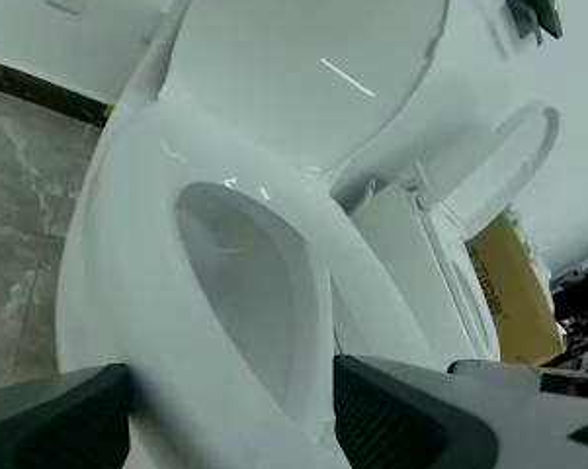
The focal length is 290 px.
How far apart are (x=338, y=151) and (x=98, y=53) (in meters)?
0.61

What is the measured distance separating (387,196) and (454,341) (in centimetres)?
49.1

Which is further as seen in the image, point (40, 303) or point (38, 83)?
point (38, 83)

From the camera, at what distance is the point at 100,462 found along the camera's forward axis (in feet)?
0.19

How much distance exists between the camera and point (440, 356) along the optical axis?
0.75 metres

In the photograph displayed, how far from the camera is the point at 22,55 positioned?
461mm

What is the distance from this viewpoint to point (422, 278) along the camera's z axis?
2.766 feet

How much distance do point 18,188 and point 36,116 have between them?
0.823 ft

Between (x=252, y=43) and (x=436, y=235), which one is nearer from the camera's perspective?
(x=252, y=43)

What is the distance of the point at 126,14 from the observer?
48.7cm

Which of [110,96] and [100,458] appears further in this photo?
[110,96]

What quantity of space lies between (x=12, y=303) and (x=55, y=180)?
1.039 feet

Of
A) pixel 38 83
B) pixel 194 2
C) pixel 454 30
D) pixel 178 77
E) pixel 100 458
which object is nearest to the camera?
pixel 100 458

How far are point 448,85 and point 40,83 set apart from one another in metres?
1.18

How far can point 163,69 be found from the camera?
12.92 inches

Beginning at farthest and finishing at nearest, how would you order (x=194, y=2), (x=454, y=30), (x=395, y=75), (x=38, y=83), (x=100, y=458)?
(x=454, y=30) → (x=38, y=83) → (x=395, y=75) → (x=194, y=2) → (x=100, y=458)

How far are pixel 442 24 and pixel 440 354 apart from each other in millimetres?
743

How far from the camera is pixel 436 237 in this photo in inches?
33.61

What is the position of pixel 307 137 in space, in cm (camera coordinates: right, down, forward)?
(2.5, -15.4, 46.4)

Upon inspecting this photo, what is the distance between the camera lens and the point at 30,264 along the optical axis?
0.44 metres

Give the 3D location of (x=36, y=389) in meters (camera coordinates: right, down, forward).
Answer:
(-0.059, 0.039, 0.048)

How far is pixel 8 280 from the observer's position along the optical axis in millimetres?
398

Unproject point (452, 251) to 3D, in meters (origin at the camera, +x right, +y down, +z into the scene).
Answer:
(0.529, 0.057, 0.970)
